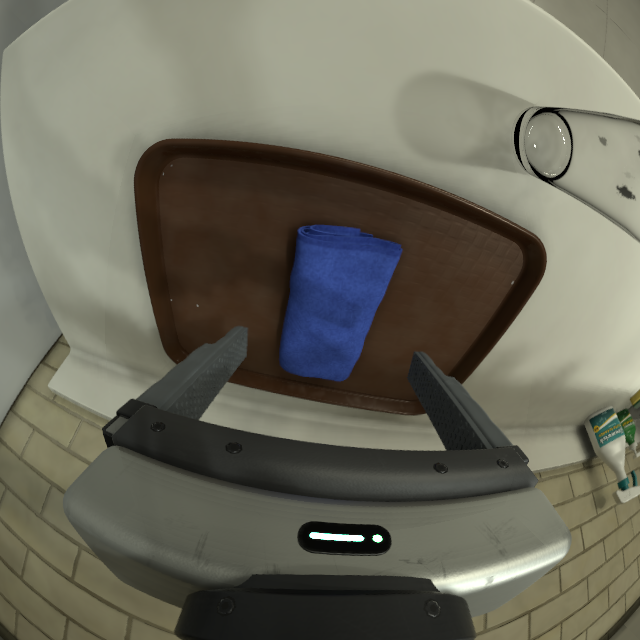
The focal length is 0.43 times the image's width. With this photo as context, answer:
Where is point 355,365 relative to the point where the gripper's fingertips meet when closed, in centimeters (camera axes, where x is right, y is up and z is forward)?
(3.7, -3.1, 13.5)

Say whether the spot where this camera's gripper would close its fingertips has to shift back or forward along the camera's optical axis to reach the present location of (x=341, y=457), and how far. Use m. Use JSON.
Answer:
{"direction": "back", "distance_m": 0.138}

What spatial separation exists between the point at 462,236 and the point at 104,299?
0.455m

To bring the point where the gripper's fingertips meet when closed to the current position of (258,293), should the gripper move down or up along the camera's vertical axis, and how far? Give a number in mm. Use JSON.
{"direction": "up", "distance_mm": 54}

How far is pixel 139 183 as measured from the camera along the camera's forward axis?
19.0cm

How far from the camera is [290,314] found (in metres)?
0.271

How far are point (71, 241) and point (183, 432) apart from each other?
37.3 centimetres

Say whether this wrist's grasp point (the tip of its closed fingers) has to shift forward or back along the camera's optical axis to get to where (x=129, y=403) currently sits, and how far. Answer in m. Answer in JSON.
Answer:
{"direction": "back", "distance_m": 0.122}

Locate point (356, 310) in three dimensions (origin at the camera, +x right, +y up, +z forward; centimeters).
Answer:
(3.5, 0.9, 26.3)

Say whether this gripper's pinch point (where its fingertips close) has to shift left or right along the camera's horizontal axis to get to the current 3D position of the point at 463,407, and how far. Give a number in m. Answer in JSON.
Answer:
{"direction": "right", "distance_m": 0.066}

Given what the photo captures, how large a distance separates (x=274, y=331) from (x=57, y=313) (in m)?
0.445

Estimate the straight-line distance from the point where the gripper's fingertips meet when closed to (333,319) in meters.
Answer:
0.061

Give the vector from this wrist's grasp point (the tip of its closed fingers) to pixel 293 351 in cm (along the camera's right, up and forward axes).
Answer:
(-3.7, -0.9, 9.8)

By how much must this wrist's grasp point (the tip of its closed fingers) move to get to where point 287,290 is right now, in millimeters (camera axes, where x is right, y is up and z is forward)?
(-41, 56, 69)

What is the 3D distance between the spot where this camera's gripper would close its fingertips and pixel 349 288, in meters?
0.071

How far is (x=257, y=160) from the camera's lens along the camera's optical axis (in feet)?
0.629

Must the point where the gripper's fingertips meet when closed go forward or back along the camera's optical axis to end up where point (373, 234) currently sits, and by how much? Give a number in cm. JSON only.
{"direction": "forward", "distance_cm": 2.2}

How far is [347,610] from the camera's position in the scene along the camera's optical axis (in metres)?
0.023

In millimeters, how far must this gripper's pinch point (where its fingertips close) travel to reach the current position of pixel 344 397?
193

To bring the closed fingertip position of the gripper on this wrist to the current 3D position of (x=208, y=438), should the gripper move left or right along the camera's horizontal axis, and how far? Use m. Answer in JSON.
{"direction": "left", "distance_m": 0.039}
